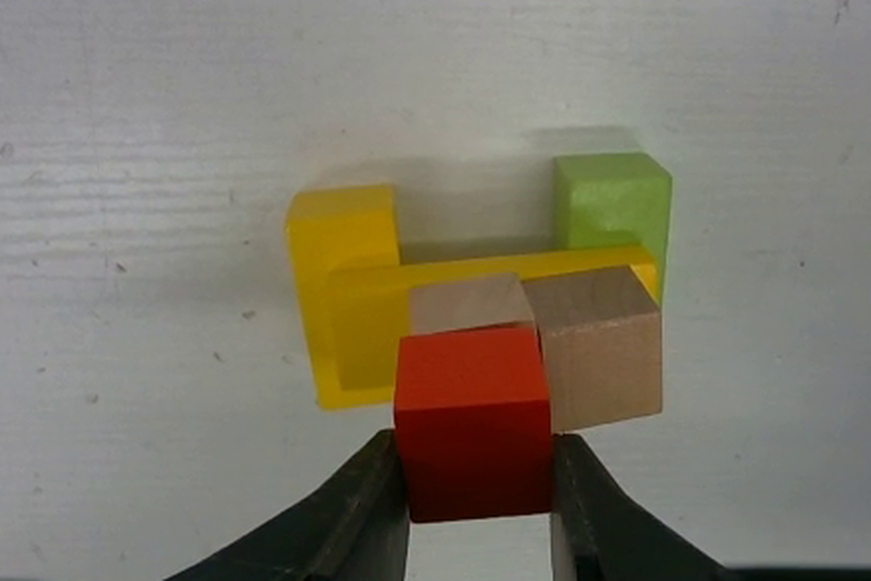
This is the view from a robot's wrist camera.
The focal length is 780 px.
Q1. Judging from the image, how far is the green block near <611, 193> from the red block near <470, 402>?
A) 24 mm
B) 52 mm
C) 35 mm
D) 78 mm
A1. D

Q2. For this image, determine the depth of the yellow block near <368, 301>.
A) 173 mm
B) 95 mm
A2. A

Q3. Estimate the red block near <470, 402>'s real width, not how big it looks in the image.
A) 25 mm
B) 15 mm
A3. A

